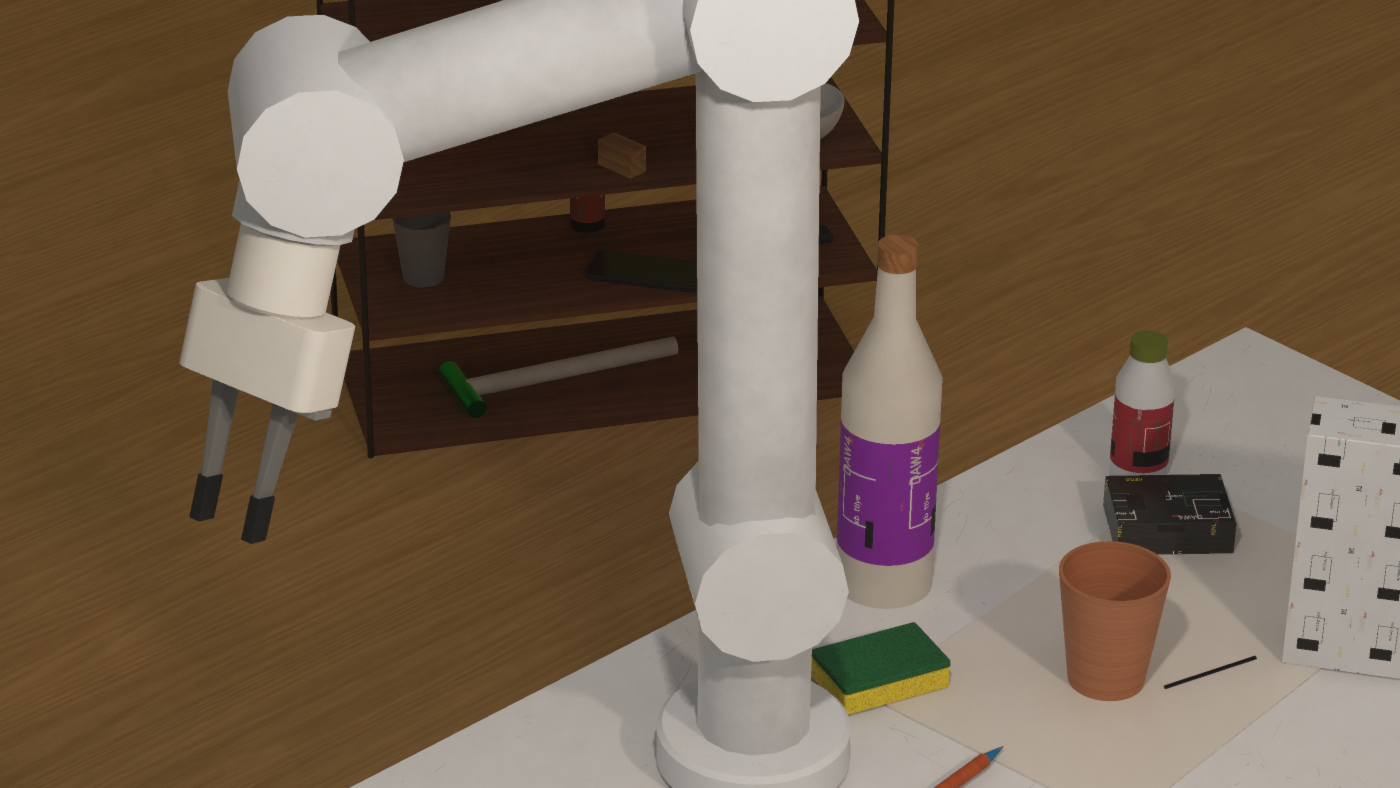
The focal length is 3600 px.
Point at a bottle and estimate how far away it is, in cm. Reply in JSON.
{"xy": [1143, 409], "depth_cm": 290.9}
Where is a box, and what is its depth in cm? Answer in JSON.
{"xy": [1170, 513], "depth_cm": 285.7}
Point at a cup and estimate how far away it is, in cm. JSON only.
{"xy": [1111, 616], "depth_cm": 263.6}
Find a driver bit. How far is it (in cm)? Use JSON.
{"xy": [1210, 672], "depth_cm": 271.7}
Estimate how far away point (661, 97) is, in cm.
475.2
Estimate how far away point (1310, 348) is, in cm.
490.2
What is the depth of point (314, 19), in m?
2.40
